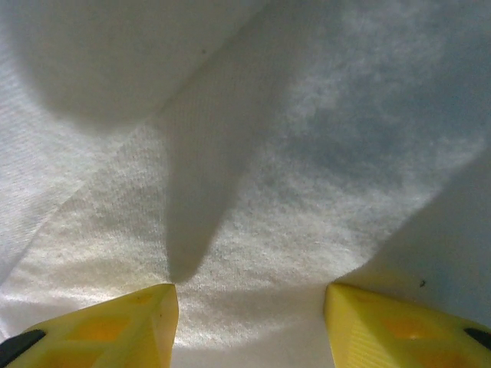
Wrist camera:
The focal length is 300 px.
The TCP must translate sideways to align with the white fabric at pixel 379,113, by 0.027 m right.
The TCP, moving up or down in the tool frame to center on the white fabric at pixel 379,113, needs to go 0.058 m up.
